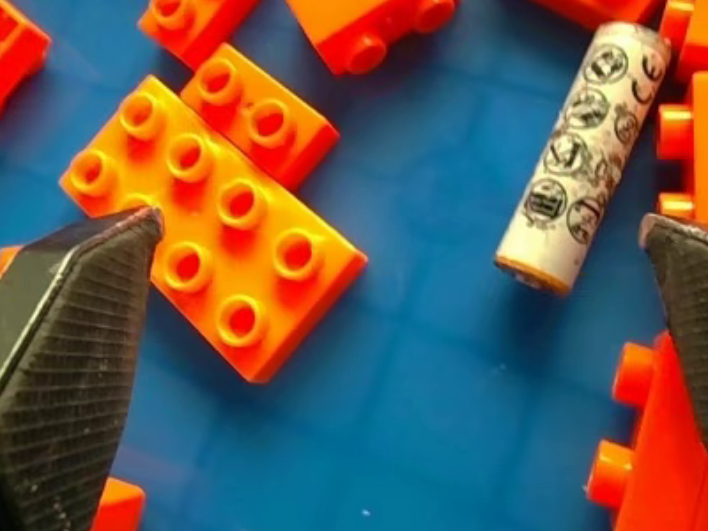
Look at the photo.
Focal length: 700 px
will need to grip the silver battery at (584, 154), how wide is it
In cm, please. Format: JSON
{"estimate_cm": 1.3}
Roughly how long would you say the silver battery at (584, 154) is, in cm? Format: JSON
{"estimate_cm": 5.0}
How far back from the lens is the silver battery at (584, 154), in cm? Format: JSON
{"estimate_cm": 11.9}
